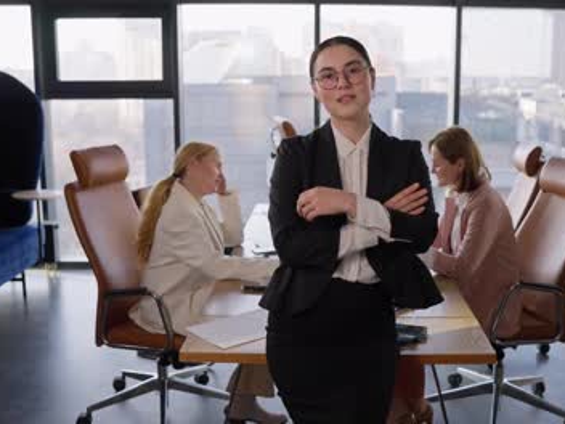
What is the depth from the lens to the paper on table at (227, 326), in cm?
224.6
